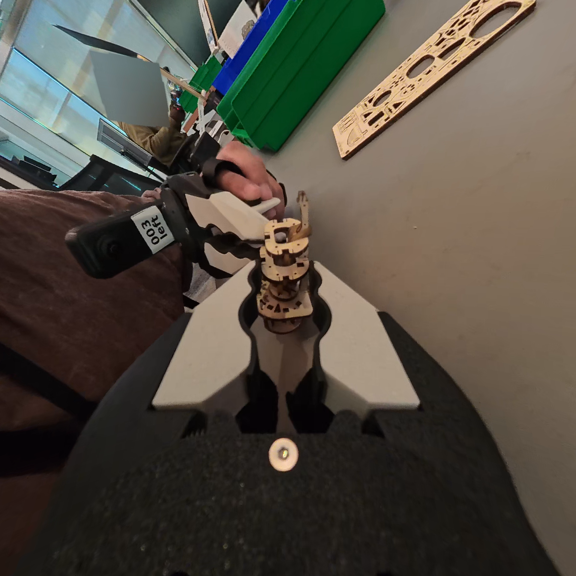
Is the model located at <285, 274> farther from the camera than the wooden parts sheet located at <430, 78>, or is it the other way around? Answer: Probably the wooden parts sheet.
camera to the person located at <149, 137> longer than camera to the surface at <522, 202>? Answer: Yes
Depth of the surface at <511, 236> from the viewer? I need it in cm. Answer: The surface at <511, 236> sits about 12.5 cm away.
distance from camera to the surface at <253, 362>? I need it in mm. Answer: Close to 74 mm.
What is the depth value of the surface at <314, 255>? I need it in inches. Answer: Roughly 9.1 in from the viewpoint.
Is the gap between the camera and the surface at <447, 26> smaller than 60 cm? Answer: Yes
